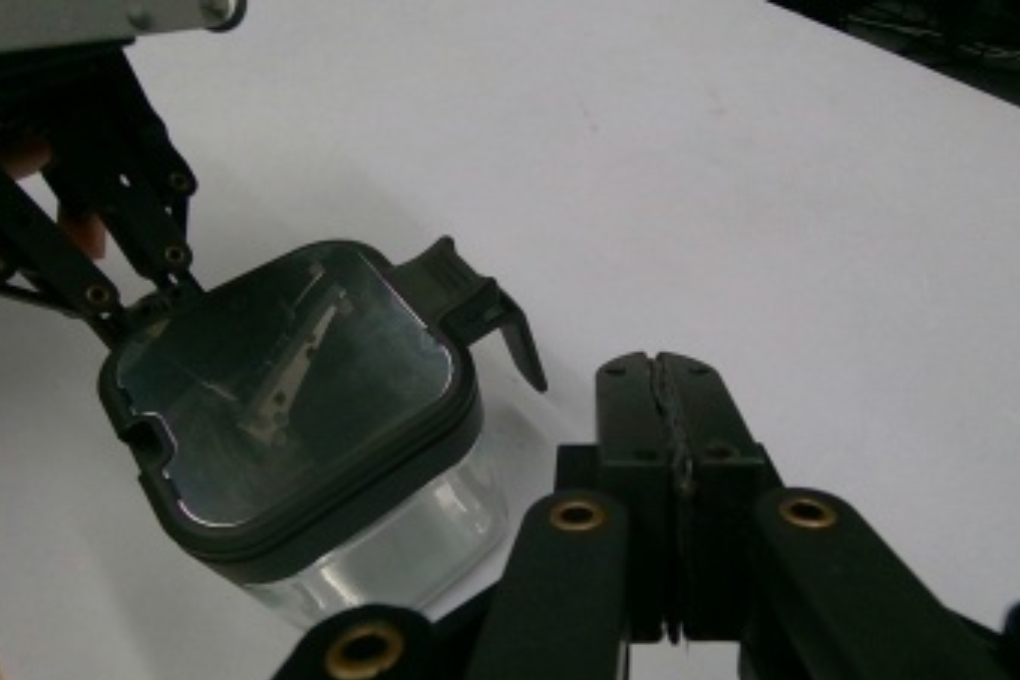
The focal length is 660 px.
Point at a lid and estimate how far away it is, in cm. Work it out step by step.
Position in the image: (293, 401)
Endpoints: (146, 487), (506, 299)
Size in the image = √((506 - 146)² + (487 - 299)²) = 406 px
Real size ≈ 9.0 cm
Distance = focal length · real size / size in the image = 660 · 9.0 / 406 = 14.6 cm
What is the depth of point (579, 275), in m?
0.289
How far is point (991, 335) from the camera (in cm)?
26.9
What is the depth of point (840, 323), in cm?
27.3
